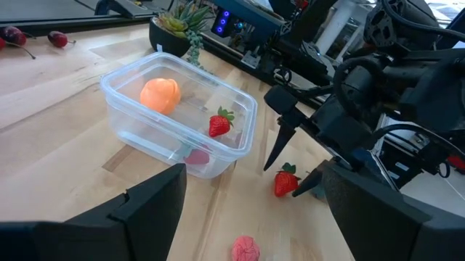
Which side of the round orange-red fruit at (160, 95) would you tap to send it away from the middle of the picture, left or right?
Right.
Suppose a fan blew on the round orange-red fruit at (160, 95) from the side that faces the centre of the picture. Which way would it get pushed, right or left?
Left.
